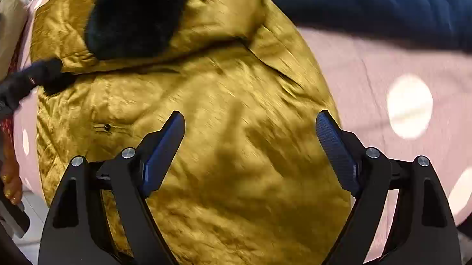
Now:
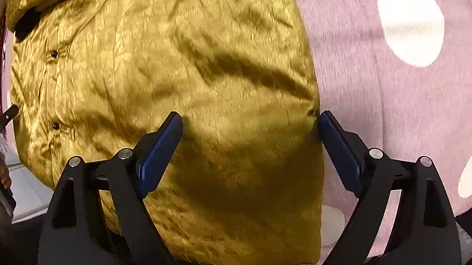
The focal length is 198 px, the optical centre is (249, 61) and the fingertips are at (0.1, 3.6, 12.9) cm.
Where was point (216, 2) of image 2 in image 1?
[283, 115]
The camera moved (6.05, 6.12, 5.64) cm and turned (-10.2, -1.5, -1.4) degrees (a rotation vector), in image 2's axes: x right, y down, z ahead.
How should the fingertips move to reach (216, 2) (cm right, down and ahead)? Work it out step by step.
Match in image 1: (283, 115)
Lens distortion: small
Without the rotation = (283, 115) rotated by (10.2, 1.5, 1.4) degrees = (286, 80)
Parallax in y = 80 - 2 = 78 px
Pixels from centre = 80 - 61 = 19 px
Depth = (focal length * move down - pixels from centre * move ahead) / parallax = (198 * 6.12 - 19 * 5.64) / 78 = (1211.76 - 107.16) / 78 = 1104.6 / 78 = 14.2 cm
Right of the camera: about -2.4 cm
Down from the camera: about -4.4 cm
From the fingertips = (right, down, depth) - fingertips = (-2.4, -4.4, 14.2) - (0.1, 3.6, 12.9) = (-2.5, -8.0, 1.3) cm
Between the fingers? no
